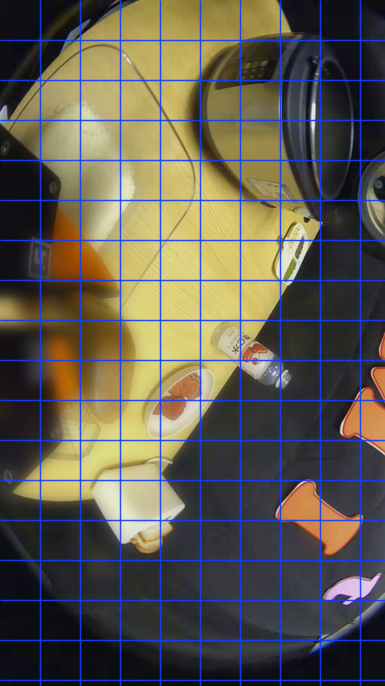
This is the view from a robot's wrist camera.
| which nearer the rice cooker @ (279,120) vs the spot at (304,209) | The rice cooker @ (279,120) |
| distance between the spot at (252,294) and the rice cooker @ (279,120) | 44.6 cm |
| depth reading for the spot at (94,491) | 43.2 cm |
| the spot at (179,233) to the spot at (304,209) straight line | 19.5 cm |
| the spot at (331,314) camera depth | 60.3 cm |
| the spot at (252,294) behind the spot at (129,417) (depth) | 12.5 cm |
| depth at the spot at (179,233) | 30.6 cm |
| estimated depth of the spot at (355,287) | 56.3 cm |
